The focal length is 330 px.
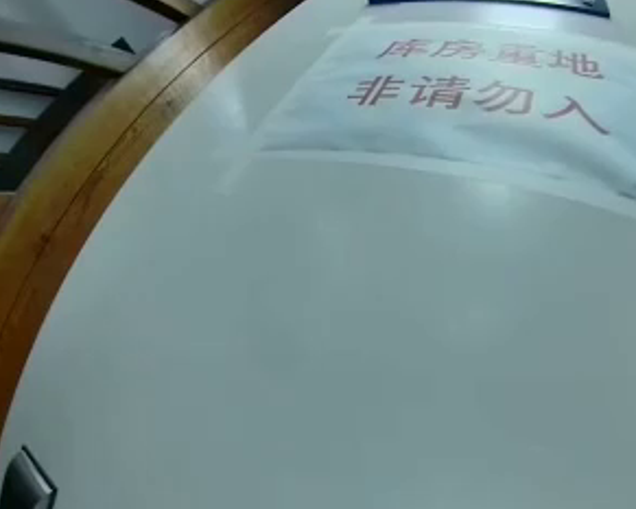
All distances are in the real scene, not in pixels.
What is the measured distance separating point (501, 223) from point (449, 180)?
0.138 feet

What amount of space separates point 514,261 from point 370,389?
0.296ft

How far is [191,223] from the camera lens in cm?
24.6

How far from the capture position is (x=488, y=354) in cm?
11.9

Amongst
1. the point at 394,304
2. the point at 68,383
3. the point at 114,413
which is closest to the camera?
the point at 394,304

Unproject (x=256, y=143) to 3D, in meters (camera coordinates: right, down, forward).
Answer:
(-0.049, -0.090, 0.277)

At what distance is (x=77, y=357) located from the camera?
221mm

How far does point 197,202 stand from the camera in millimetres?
259

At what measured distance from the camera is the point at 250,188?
0.794 feet

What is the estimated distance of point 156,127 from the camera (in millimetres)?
677

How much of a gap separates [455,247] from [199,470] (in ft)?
0.546

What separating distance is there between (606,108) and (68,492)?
17.51 inches

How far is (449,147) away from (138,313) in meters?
0.225

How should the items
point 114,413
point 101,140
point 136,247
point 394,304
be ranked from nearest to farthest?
point 394,304 < point 114,413 < point 136,247 < point 101,140

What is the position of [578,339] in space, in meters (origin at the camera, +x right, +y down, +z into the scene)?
(0.107, 0.028, 0.108)

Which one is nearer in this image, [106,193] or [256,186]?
[256,186]

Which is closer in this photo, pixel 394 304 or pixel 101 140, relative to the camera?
pixel 394 304

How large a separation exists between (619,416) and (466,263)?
95 mm

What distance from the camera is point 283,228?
0.205 m

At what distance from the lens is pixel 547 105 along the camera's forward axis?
7.83 inches

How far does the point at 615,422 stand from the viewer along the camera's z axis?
8.3 cm

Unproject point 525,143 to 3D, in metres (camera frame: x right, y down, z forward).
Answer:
(0.120, -0.075, 0.183)
